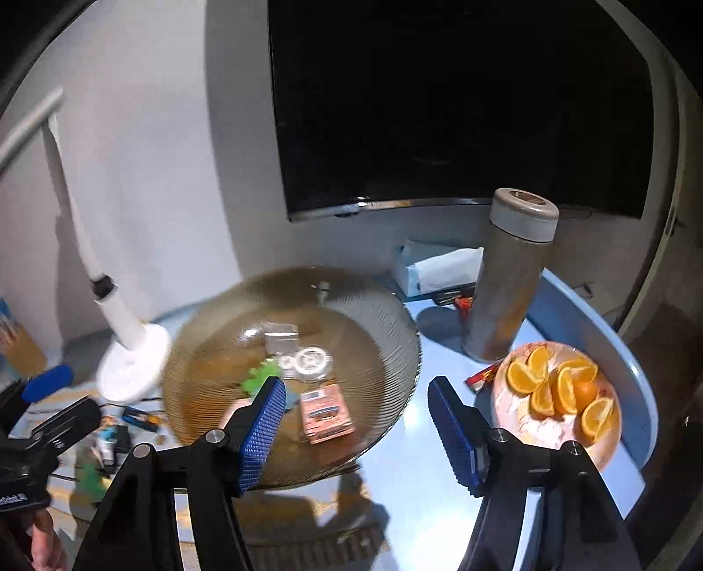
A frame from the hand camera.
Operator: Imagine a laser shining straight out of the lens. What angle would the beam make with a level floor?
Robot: 36°
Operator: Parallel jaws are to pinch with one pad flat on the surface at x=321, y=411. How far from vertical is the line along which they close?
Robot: 9°
